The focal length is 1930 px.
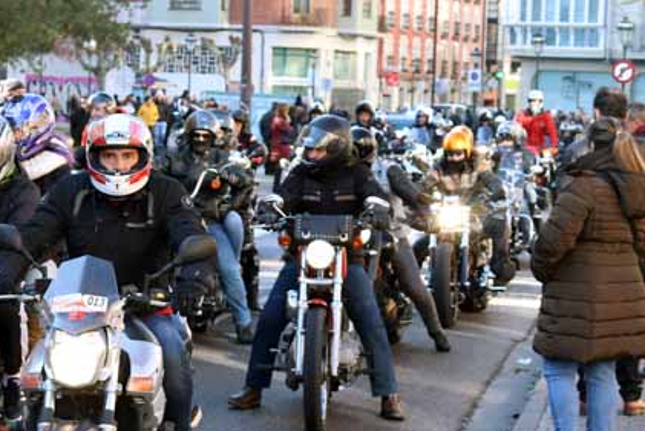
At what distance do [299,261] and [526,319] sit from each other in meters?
6.76

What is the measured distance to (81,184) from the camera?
745 centimetres

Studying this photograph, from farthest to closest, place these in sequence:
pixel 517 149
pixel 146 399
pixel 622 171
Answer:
1. pixel 517 149
2. pixel 622 171
3. pixel 146 399

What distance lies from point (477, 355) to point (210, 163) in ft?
8.07

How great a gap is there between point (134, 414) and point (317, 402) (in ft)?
11.5

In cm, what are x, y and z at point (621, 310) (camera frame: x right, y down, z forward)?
(137, 44, 907)

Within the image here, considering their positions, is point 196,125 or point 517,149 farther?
point 517,149

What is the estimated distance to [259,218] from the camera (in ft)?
38.8

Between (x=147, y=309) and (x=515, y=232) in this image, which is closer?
(x=147, y=309)

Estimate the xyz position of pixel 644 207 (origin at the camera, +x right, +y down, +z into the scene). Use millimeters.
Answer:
(1483, -35, 9124)

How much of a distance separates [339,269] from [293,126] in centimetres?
3430

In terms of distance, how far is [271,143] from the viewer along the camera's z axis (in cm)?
4231

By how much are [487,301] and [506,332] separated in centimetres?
143

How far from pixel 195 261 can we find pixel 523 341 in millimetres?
8825

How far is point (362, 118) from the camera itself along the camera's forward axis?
85.7 feet

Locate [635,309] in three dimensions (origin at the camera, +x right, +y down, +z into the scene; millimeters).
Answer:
(1444, 435, 9130)

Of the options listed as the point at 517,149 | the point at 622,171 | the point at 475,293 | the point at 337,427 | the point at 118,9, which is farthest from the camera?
the point at 118,9

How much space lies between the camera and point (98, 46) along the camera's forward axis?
46.2 metres

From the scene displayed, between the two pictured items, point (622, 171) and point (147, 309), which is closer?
point (147, 309)

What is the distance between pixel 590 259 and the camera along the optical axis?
9.04 meters

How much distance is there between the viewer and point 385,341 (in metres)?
10.9

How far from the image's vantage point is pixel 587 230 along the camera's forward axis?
29.5ft

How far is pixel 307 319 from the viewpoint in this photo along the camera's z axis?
33.8 ft
